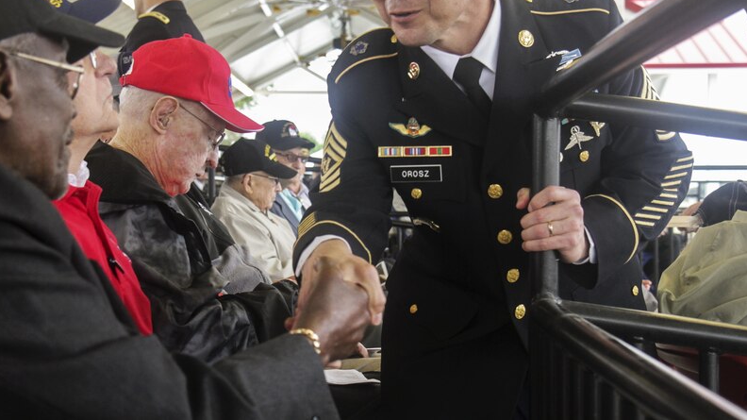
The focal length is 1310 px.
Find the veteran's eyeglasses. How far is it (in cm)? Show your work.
Pixel: (58, 65)
Endpoints: (8, 51), (81, 81)
Apparent size = sqrt((81 - 8)^2 + (81 - 51)^2) = 79 px
Actual size: about 9.2 cm
Depth = focal length * actual size / apparent size = 1310 * 9.2 / 79 = 152.6 cm
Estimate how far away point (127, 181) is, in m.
2.14
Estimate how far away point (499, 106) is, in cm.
182.5
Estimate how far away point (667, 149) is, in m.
1.85
